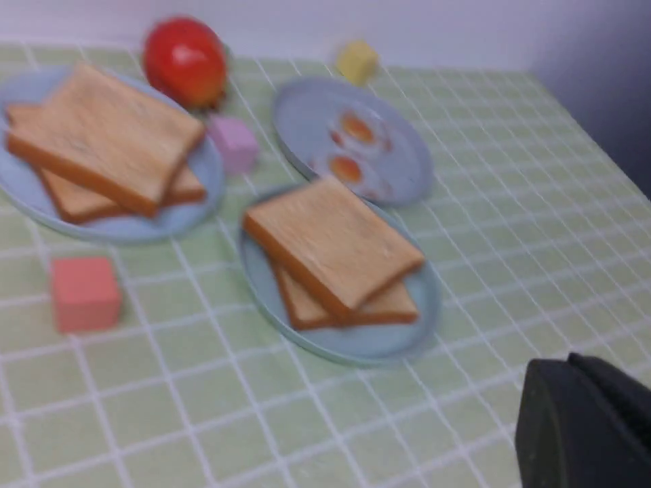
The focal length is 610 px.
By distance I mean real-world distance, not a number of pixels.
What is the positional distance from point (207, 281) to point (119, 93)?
0.181m

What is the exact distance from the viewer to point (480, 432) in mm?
475

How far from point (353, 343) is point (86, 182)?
9.28 inches

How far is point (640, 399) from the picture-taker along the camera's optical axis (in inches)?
3.73

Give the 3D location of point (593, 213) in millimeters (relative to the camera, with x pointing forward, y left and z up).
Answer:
(814, -354, 40)

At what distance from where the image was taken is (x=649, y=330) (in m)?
0.674

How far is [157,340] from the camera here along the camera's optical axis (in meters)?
0.420

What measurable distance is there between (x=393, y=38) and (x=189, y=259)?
47.1 centimetres

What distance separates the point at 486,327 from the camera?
57.0 centimetres

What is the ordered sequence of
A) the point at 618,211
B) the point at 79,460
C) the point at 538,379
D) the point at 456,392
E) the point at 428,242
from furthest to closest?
1. the point at 618,211
2. the point at 428,242
3. the point at 456,392
4. the point at 79,460
5. the point at 538,379

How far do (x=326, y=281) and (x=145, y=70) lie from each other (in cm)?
26.7

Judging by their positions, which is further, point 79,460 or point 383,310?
point 383,310

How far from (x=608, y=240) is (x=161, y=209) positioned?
56.7 centimetres

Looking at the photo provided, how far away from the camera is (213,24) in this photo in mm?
664

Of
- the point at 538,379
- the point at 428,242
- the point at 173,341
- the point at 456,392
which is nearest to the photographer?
the point at 538,379

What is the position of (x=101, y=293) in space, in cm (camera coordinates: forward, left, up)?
(39.0, 14.2, -3.1)

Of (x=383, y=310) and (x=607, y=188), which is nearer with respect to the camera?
(x=383, y=310)

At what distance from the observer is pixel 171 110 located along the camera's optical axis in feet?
1.742

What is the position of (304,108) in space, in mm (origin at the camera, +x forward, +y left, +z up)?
(703, 24, 156)

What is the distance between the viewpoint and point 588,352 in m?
0.604

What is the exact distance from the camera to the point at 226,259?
495 mm

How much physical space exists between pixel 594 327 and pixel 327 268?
1.101 feet

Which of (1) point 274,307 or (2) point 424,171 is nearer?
(1) point 274,307
